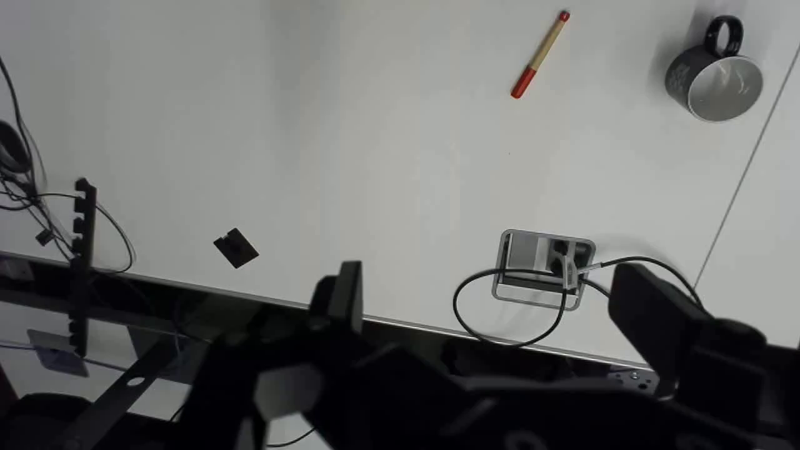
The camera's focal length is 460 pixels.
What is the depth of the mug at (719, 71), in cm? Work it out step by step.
Physical size ≈ 10.8 cm
Endpoints: (694, 47), (753, 104)
Size in the image = √((753 − 694)² + (104 − 47)²) = 82 px
Distance = focal length × physical size / size in the image = 460 × 10.8 / 82 = 60.6 cm
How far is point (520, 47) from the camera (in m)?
0.690
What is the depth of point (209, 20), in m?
0.770
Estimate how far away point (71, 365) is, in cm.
133.3
